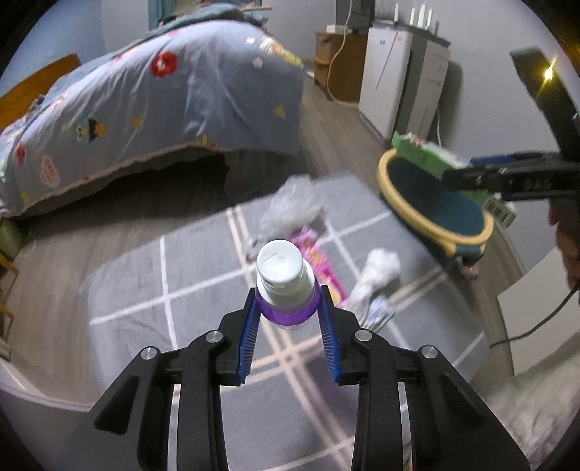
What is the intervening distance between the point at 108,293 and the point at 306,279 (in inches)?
12.81

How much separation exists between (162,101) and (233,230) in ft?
1.378

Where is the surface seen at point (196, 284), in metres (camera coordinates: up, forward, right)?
(-0.058, 0.268, -0.122)

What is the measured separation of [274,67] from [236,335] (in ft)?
1.758

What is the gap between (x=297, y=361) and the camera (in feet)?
0.709

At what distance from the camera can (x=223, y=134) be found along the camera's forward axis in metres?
0.473

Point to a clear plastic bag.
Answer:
[293,202]

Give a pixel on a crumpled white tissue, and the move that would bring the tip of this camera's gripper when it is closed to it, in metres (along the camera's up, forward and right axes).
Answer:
(377,272), offset (-0.003, 0.112, 0.100)

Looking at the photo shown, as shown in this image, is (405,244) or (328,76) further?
(328,76)

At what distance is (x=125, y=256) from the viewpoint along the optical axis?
28.5 centimetres

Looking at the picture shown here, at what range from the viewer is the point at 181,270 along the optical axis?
27.7cm

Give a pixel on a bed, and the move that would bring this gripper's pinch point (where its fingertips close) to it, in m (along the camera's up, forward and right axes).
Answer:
(152, 108), offset (0.371, 0.288, -0.354)

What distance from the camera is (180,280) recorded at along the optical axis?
0.882ft

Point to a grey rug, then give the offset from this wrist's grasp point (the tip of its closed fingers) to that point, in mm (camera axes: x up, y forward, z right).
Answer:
(203, 261), offset (5, 157, -118)

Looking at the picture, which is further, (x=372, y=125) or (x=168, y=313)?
(x=372, y=125)

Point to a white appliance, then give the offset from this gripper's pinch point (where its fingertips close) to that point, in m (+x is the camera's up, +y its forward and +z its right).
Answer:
[398, 79], offset (0.655, 0.495, 0.422)

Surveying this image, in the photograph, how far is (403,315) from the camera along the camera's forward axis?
0.784 ft

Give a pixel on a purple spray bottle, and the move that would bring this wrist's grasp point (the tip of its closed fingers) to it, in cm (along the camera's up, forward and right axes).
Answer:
(286, 290), offset (1.5, -4.3, -0.1)

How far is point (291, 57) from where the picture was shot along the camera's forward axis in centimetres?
39.9

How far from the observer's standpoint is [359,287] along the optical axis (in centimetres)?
24.2

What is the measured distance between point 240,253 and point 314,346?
0.155 metres

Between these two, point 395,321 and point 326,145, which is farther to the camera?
point 326,145

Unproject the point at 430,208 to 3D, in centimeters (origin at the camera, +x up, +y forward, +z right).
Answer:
(7.9, 48.4, 35.4)
